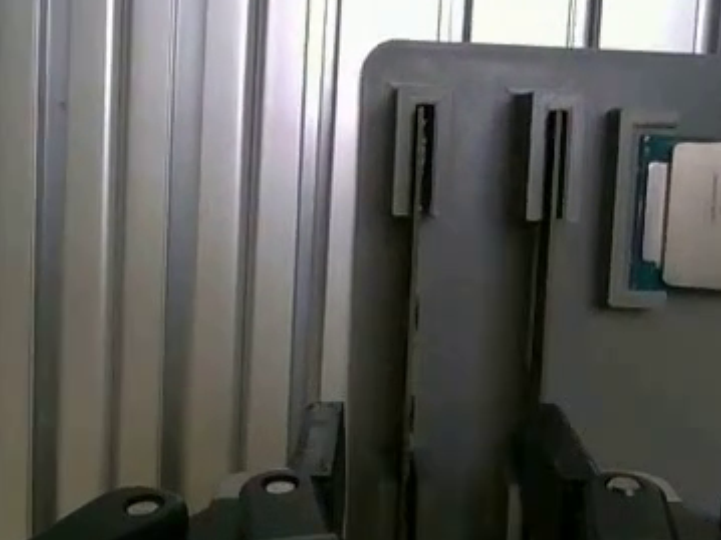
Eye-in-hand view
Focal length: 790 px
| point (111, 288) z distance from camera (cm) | 24.0 |
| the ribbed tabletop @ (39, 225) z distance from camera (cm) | 23.7 |
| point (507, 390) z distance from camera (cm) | 24.3 |
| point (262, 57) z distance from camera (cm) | 23.2 |
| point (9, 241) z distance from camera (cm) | 23.7 |
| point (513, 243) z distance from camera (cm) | 23.7 |
